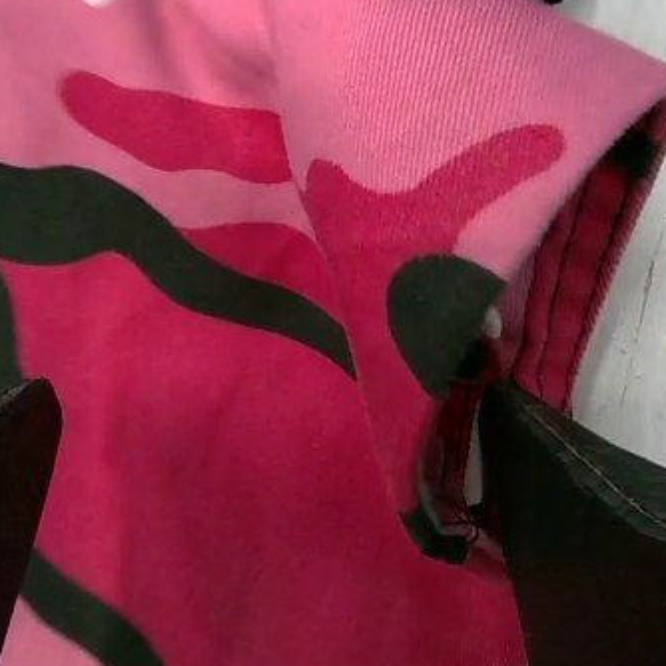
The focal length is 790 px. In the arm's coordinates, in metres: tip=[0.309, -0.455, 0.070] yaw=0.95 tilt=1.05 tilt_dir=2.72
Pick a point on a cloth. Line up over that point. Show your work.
Cloth: pixel (236, 196)
Spot straight below the gripper: (302, 404)
Offset right in the image ≈ -0.014 m
Offset up in the image ≈ 0.047 m
Image right, in the arm's axes = (cos(yaw), sin(yaw)) = (cos(0.95), sin(0.95)) = (0.582, 0.813)
Image up, in the arm's axes = (-sin(yaw), cos(yaw)) = (-0.813, 0.582)
Move = offset right × image right + offset up × image up = -0.014 × (0.582, 0.813) + 0.047 × (-0.813, 0.582) = (-0.046, 0.016) m
New position = tip + move = (0.309, -0.455) + (-0.046, 0.016) = (0.263, -0.439) m
Length of the move = √((-0.046)² + 0.016²) = 0.049 m
Lined up before moving (within 0.02 m)? 0.049 ≥ 0.02, so no
